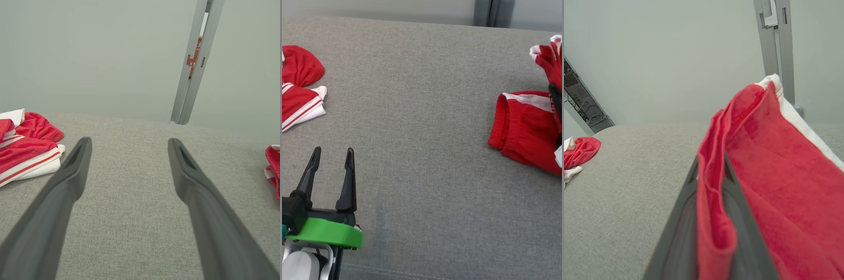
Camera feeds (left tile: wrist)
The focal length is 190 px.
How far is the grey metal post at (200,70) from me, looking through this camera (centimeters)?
Approximately 68.9 centimeters.

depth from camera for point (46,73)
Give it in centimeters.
Looks like 67.0 centimeters.

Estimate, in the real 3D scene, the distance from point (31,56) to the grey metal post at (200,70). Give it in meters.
It's about 0.609 meters.

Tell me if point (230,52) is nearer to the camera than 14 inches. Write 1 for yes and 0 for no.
0

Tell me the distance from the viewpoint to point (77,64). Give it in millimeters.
Point (77,64) sits about 659 millimeters away.

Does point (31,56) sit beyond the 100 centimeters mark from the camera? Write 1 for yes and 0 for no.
0

